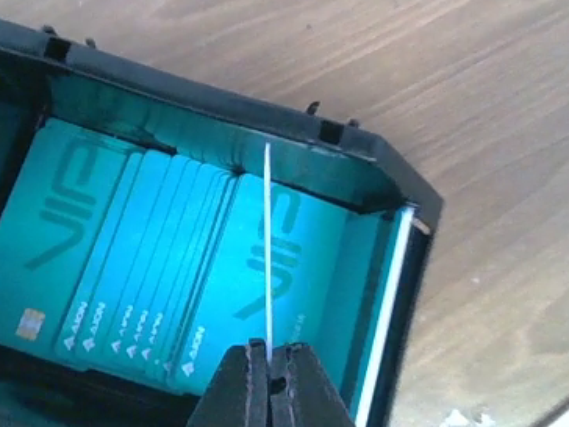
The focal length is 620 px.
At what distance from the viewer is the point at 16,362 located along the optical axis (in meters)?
0.234

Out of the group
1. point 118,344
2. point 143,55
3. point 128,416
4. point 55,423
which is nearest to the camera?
point 55,423

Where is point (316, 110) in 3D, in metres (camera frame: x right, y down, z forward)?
(0.014, -0.046, 0.273)

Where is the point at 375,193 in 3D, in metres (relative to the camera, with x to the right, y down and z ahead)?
(0.033, -0.008, 0.221)

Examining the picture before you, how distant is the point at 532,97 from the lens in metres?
0.285

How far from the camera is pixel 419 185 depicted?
21.6 cm

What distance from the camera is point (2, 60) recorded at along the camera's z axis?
19.5 centimetres

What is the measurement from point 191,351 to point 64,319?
0.051 metres

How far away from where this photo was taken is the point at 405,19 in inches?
11.15

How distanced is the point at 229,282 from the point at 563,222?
153 mm

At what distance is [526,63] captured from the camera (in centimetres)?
28.7

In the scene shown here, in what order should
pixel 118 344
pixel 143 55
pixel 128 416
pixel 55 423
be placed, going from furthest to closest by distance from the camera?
pixel 143 55
pixel 118 344
pixel 128 416
pixel 55 423

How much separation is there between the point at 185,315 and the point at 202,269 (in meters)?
0.019

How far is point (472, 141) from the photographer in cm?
27.9

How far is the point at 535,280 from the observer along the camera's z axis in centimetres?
27.5

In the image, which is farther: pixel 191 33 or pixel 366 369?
pixel 191 33

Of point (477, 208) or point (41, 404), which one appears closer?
point (41, 404)

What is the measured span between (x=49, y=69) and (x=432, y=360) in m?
0.190

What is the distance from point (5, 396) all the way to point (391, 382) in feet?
0.406

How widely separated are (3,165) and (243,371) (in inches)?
7.41

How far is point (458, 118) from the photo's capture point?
28.0 cm

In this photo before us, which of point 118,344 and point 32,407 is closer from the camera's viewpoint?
point 32,407

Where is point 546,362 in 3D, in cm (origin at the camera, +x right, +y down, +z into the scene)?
(11.2, 6.3, 27.1)
